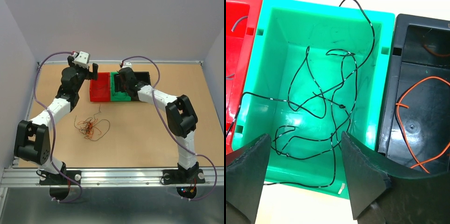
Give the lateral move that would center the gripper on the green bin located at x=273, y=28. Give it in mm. 32 to the left
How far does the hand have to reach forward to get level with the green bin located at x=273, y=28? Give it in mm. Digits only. 99
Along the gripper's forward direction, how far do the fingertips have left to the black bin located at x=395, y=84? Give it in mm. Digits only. 37
